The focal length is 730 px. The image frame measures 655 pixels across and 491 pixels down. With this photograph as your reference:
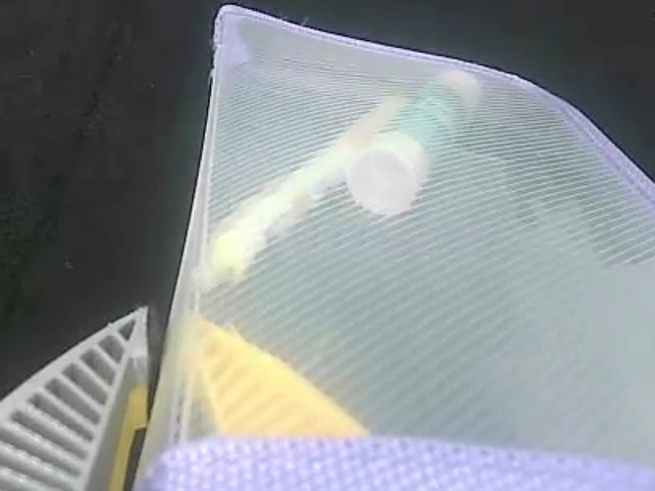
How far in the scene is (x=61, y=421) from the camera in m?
0.102

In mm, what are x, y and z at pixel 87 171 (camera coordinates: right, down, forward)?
(-83, -26, 246)

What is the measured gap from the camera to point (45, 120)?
0.796ft

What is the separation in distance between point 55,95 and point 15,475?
183 mm

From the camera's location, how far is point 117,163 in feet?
0.821

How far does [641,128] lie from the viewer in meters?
0.309

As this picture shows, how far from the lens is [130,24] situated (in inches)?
10.20

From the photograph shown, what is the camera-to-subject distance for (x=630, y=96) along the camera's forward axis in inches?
12.18

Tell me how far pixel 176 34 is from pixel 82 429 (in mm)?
194

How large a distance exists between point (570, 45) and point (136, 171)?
0.183m

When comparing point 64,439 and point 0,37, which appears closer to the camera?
point 64,439

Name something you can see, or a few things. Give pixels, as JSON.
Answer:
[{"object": "pouch", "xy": [449, 306]}]

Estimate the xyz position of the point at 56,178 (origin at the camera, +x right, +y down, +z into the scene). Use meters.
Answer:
(-0.093, -0.023, 0.241)

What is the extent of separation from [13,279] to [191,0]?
12.1cm

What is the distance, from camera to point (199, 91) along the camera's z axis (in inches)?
10.34

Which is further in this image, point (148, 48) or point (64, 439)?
point (148, 48)

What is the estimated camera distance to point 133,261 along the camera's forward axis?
0.813 feet
